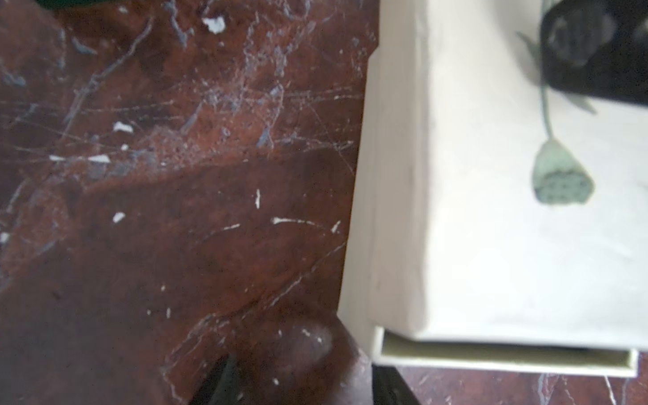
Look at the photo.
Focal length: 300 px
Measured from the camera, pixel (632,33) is 56 millimeters away.
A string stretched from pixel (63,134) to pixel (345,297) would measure 99 millimeters.
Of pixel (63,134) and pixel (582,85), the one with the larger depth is pixel (63,134).
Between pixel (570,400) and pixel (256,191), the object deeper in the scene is pixel (570,400).
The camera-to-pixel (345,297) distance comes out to 100 millimeters.
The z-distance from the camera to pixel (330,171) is 105 millimeters.
